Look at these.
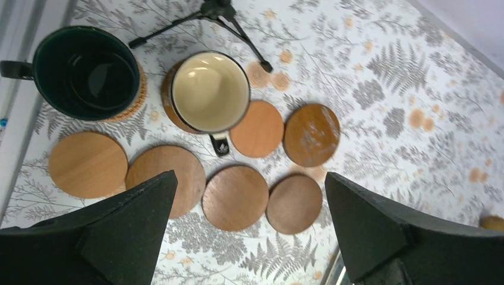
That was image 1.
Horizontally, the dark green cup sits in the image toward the left.
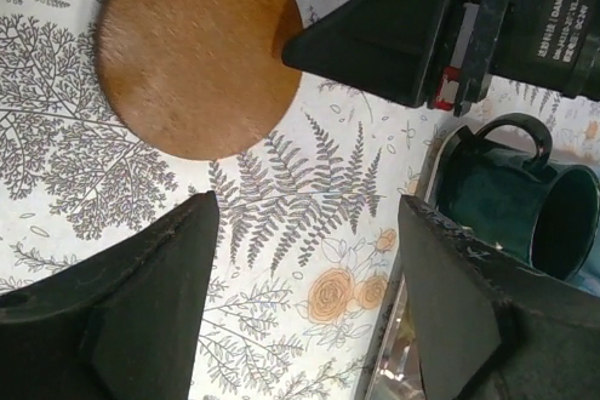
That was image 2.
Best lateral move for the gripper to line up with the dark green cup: right.
